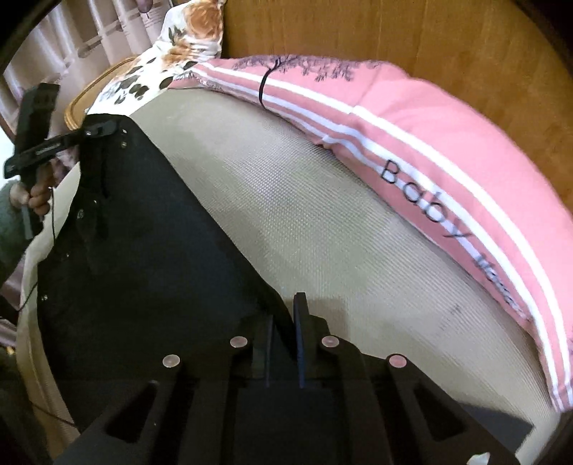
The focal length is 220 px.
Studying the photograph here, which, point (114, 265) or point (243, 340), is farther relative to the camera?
point (114, 265)

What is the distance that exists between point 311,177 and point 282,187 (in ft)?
0.106

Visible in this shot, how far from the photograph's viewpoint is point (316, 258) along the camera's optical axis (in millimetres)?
193

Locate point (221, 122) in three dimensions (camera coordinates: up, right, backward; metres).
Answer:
(0.186, -0.099, -0.295)

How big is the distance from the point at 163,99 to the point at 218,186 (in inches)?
15.99

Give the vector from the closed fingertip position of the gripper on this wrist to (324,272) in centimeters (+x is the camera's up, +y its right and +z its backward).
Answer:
(1.2, 3.3, -5.8)

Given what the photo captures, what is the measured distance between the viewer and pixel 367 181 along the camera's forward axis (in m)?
0.203

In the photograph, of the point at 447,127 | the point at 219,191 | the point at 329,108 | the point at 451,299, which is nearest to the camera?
the point at 447,127

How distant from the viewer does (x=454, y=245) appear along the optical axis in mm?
150

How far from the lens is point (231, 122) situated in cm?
29.0

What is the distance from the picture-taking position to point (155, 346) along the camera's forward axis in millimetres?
149

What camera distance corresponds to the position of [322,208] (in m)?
0.212

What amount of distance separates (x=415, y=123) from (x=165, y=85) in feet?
2.102

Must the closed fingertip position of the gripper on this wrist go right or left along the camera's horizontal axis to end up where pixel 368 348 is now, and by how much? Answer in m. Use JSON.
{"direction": "right", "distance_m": 0.066}

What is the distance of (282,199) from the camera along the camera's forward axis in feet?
0.728

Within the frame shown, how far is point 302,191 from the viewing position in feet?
0.732

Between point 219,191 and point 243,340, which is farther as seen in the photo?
point 219,191

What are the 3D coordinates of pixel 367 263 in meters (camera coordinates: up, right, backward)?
(-0.018, 0.073, -0.185)

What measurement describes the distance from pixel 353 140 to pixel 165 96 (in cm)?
51.8

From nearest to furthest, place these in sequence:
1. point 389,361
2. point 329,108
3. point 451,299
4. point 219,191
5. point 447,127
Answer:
1. point 389,361
2. point 447,127
3. point 451,299
4. point 329,108
5. point 219,191

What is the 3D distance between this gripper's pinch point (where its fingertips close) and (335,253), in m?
0.081

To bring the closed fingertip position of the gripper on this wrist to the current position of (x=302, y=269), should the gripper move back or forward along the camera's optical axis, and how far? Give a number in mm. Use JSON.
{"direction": "forward", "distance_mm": 61}

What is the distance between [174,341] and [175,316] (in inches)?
0.87

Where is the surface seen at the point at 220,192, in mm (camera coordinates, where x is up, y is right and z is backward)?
(56, -73, -236)

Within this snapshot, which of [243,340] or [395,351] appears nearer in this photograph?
[243,340]

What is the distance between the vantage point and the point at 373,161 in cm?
17.7

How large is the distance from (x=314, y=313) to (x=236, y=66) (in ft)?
1.225
